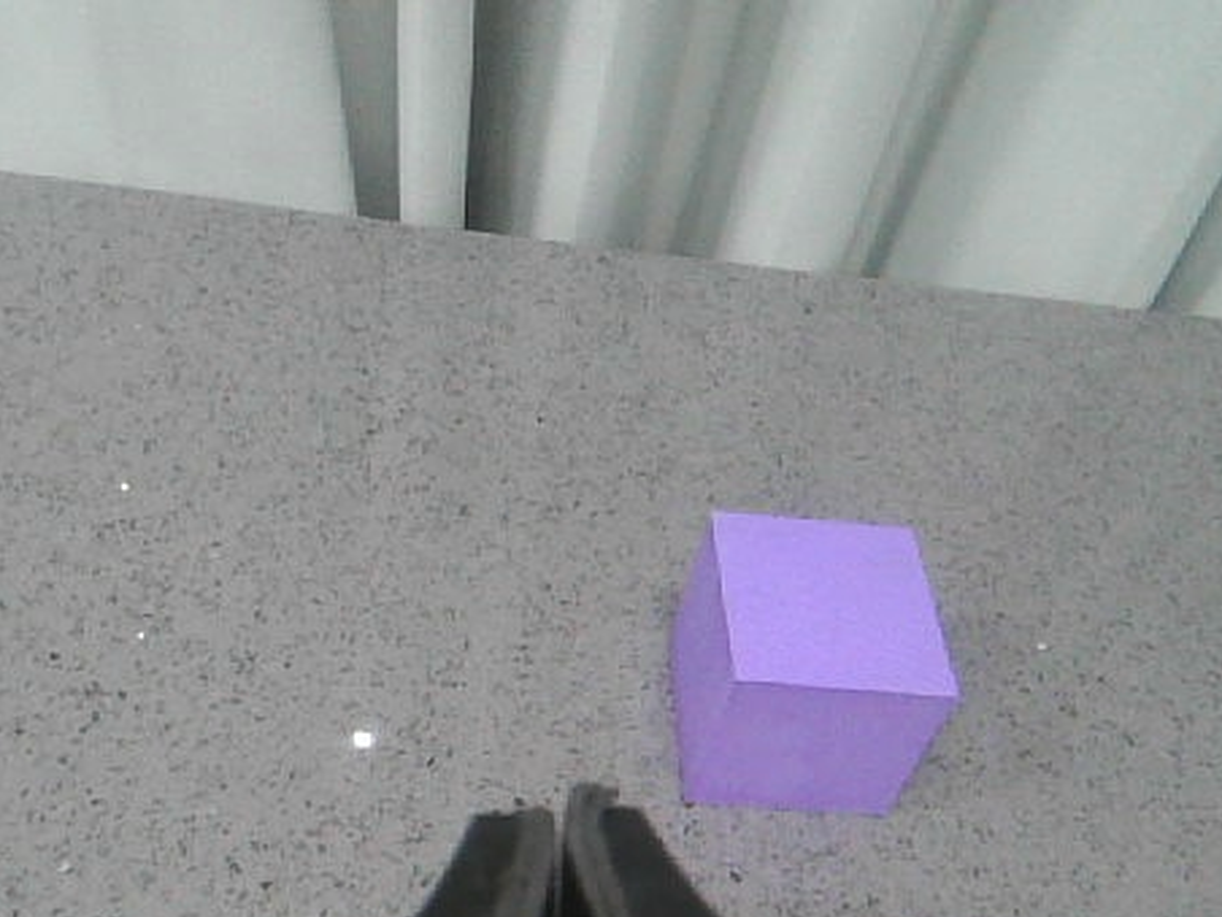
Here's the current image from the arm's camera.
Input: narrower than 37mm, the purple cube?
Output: No
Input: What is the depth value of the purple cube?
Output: 343mm
